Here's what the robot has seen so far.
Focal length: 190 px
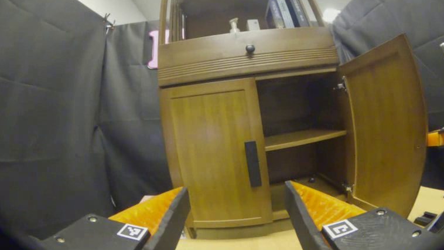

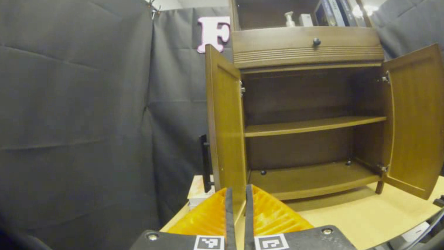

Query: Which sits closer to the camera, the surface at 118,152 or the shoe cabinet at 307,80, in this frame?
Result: shoe cabinet at 307,80
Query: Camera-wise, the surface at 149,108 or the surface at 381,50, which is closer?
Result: surface at 381,50
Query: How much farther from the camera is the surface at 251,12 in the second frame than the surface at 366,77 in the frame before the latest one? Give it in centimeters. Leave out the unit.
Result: 46.8
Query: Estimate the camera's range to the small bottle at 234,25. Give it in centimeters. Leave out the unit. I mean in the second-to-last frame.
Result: 80.5
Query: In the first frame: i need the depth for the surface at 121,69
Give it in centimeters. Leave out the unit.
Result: 117.0
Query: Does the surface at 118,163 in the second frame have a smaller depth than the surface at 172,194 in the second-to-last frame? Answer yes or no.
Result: No
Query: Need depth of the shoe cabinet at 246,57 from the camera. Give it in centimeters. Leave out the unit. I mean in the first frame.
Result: 51.7
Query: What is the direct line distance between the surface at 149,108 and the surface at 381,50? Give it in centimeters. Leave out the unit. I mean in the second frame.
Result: 137.8
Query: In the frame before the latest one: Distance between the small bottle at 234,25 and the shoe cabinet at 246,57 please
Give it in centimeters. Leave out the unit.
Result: 43.8
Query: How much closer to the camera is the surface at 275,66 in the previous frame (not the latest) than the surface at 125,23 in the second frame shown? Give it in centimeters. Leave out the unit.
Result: 47.4
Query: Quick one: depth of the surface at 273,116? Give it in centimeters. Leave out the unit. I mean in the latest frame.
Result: 87.3
